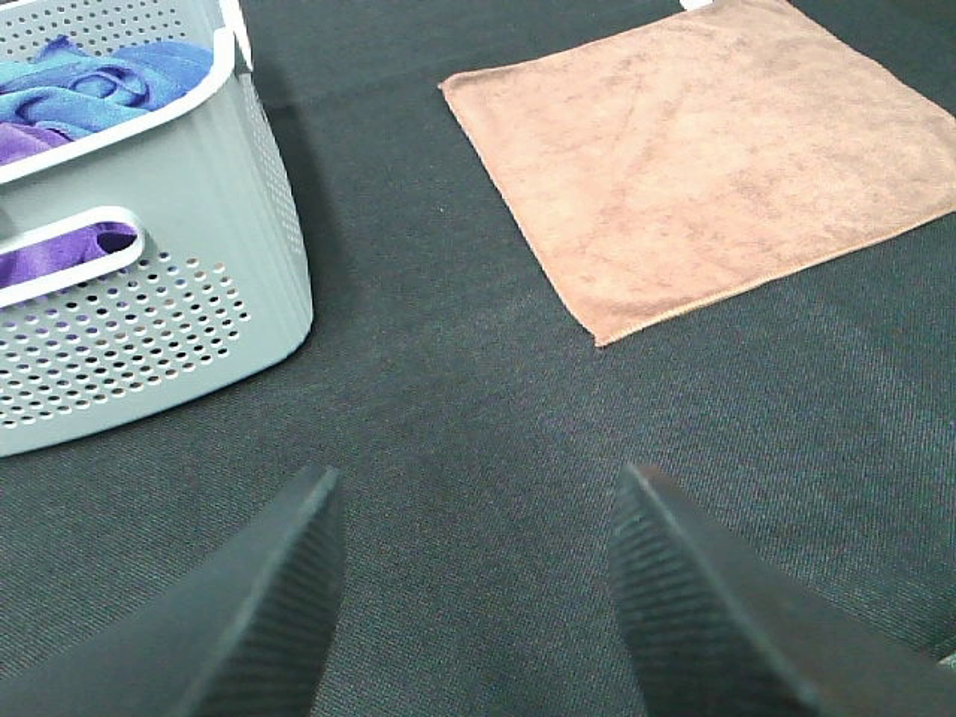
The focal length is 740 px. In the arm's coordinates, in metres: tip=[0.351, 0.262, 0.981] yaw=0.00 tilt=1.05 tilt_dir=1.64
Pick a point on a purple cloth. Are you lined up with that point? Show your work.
Purple cloth: at (45, 254)
Where the gripper would land if lowered straight down: below the image
Error right in the image ≈ -0.213 m
Error up in the image ≈ 0.195 m
Image right, in the arm's axes = (cos(yaw), sin(yaw)) = (cos(0.00), sin(0.00)) = (1.000, 0.000)
Image up, in the arm's axes = (-sin(yaw), cos(yaw)) = (0.000, 1.000)
Move = error right × image right + error up × image up = -0.213 × (1.000, 0.000) + 0.195 × (0.000, 1.000) = (-0.213, 0.195) m
Target = tip + move = (0.351, 0.262) + (-0.213, 0.195) = (0.138, 0.457) m
Length of the move = √((-0.213)² + 0.195²) = 0.289 m
Lined up (within 0.02 m)? 0.289 ≥ 0.02, so no
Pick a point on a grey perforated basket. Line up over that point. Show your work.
Grey perforated basket: at (196, 299)
Where the gripper would land if lowered straight down: below the image
Error right in the image ≈ -0.162 m
Error up in the image ≈ 0.206 m
Image right, in the arm's axes = (cos(yaw), sin(yaw)) = (cos(0.00), sin(0.00)) = (1.000, 0.000)
Image up, in the arm's axes = (-sin(yaw), cos(yaw)) = (0.000, 1.000)
Move = error right × image right + error up × image up = -0.162 × (1.000, 0.000) + 0.206 × (0.000, 1.000) = (-0.162, 0.206) m
Target = tip + move = (0.351, 0.262) + (-0.162, 0.206) = (0.189, 0.468) m
Length of the move = √((-0.162)² + 0.206²) = 0.262 m
Lined up already (within 0.02 m)? 0.262 ≥ 0.02, so no
